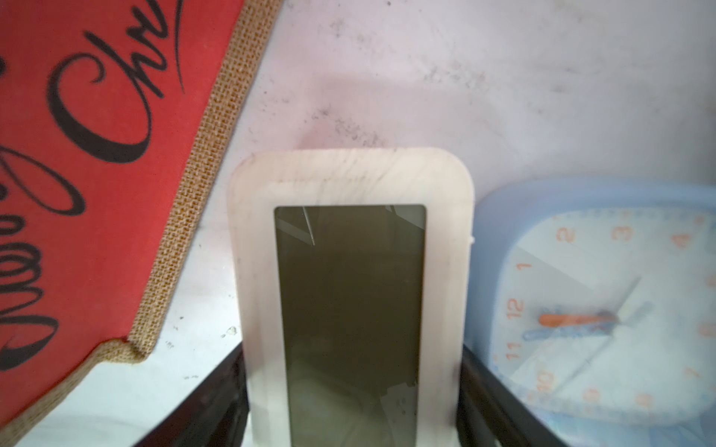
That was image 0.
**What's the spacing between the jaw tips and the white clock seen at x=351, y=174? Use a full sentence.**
The straight-line distance between the gripper tips and the white clock seen at x=351, y=174 is 6.7 cm.

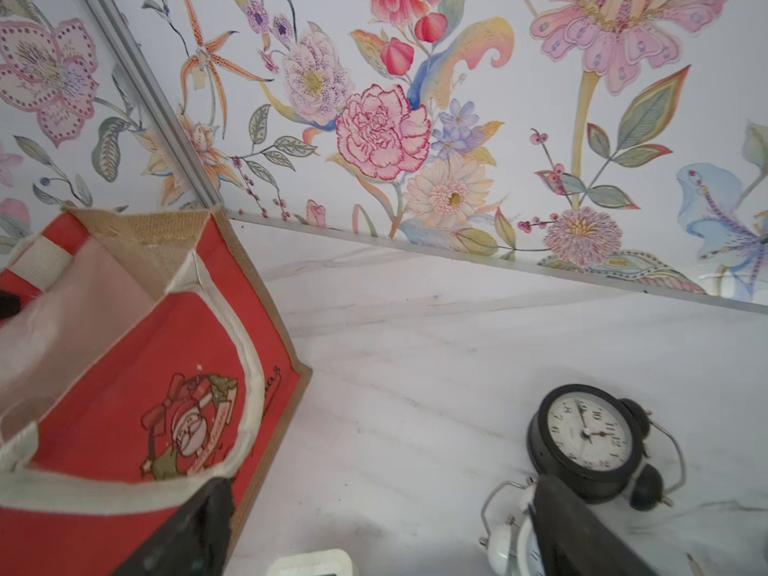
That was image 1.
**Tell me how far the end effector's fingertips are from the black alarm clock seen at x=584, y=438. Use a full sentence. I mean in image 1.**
The straight-line distance between the gripper tips and the black alarm clock seen at x=584, y=438 is 28.7 cm.

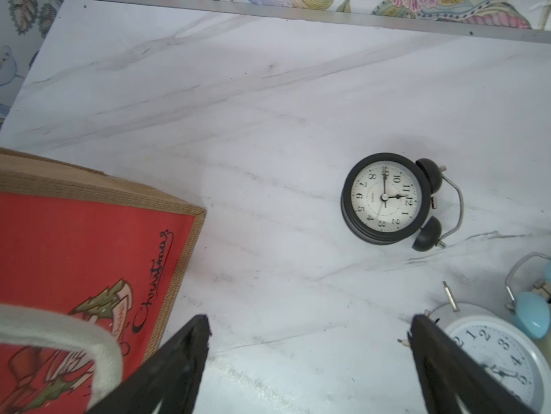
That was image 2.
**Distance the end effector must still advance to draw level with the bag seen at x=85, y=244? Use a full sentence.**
Moving straight along its axis, the tool tip reaches the level of the bag seen at x=85, y=244 after 8.4 cm.

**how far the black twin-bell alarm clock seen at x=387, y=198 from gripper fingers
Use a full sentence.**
The black twin-bell alarm clock seen at x=387, y=198 is located 15.7 cm from the end effector's fingertips.

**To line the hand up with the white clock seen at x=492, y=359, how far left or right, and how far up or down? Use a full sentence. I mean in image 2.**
Pointing the fingers straight at the white clock seen at x=492, y=359 calls for a shift of 15.0 cm to the right and 10.6 cm down.

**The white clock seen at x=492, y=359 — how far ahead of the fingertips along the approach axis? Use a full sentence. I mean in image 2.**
For the fingertips to be even with the white clock seen at x=492, y=359, the arm must advance 5.3 cm.

